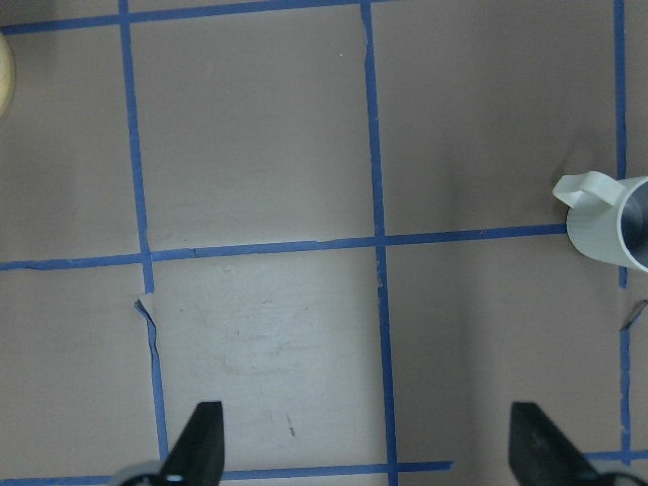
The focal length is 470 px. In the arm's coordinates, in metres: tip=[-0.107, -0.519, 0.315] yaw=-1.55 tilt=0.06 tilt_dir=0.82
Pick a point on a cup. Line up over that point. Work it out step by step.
Cup: pixel (609, 208)
Where the gripper would land: (351, 280)
Error right in the image ~ 0.212 m
Error up in the image ~ 0.071 m
Image right, in the arm's axes = (cos(yaw), sin(yaw)) = (cos(-1.55), sin(-1.55)) = (0.021, -1.000)
Image up, in the arm's axes = (-sin(yaw), cos(yaw)) = (1.000, 0.021)
Move = error right * image right + error up * image up = 0.212 * (0.021, -1.000) + 0.071 * (1.000, 0.021) = (0.075, -0.211) m
Target = tip + move = (-0.107, -0.519) + (0.075, -0.211) = (-0.032, -0.730) m
Length of the move = sqrt(0.075**2 + (-0.211)**2) = 0.224 m
Lined up before the move (within 0.02 m)? 0.224 >= 0.02, so no
